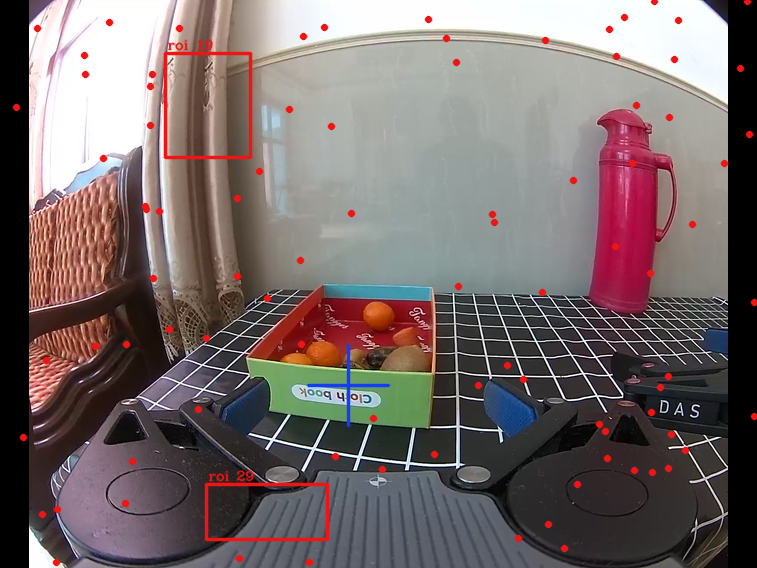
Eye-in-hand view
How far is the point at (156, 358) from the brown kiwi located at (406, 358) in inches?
27.5
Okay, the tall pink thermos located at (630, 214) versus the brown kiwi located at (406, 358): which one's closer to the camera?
brown kiwi
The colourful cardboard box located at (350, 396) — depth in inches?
10.5
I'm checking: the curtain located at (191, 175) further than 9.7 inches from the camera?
Yes
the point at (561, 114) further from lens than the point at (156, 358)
No
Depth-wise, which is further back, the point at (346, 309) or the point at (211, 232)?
point at (211, 232)
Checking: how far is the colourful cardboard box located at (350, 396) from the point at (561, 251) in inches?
21.8
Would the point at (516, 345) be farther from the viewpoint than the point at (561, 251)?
No
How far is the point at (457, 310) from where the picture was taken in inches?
21.4
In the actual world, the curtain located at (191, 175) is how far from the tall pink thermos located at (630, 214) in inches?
34.3
